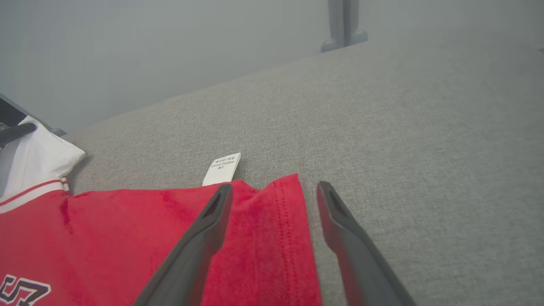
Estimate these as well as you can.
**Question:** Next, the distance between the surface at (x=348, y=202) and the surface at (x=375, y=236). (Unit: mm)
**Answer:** 25 millimetres

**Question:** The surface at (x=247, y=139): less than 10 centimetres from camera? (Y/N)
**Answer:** N

